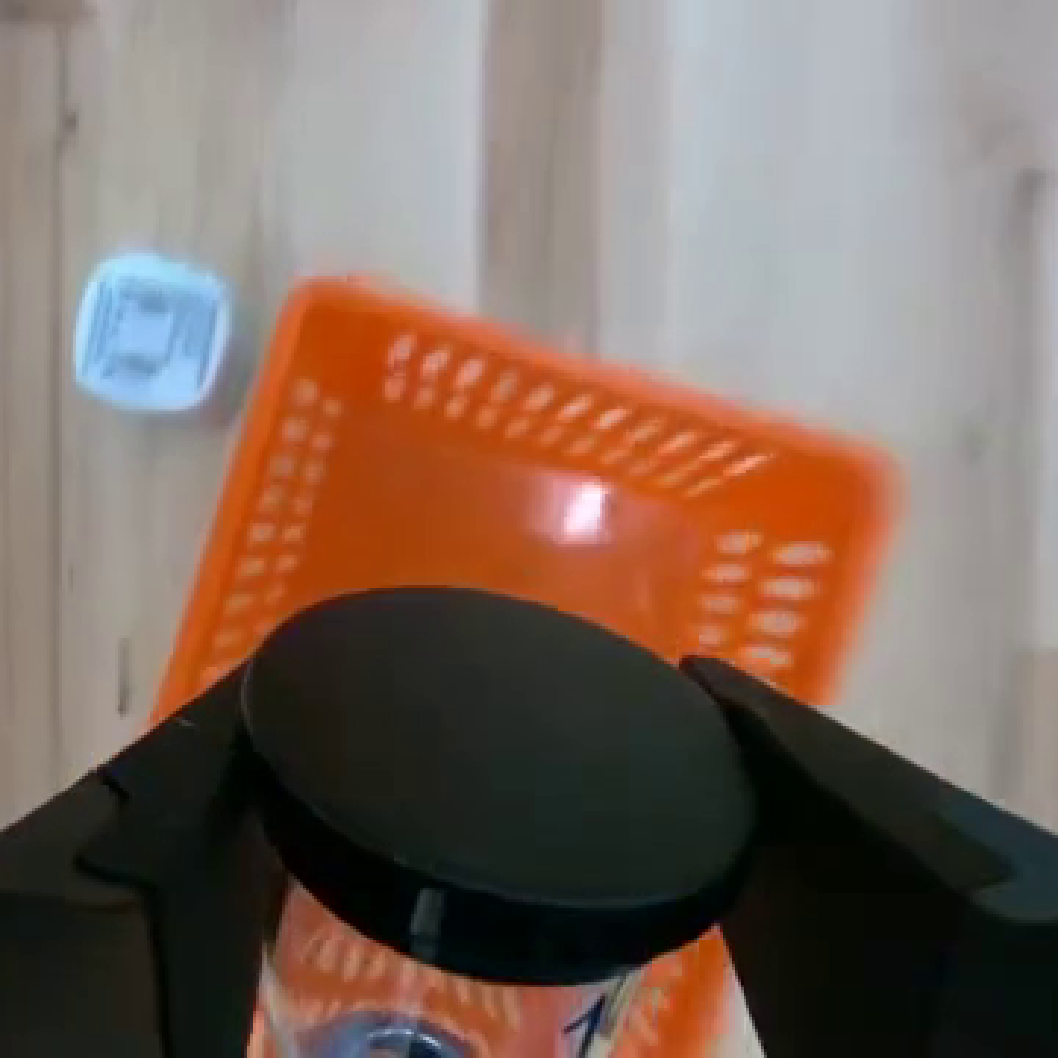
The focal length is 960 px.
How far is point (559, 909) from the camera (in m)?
0.07
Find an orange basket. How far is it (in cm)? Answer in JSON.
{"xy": [474, 459], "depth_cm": 22.3}
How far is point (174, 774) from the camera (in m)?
0.07
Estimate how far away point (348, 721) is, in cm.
8.4
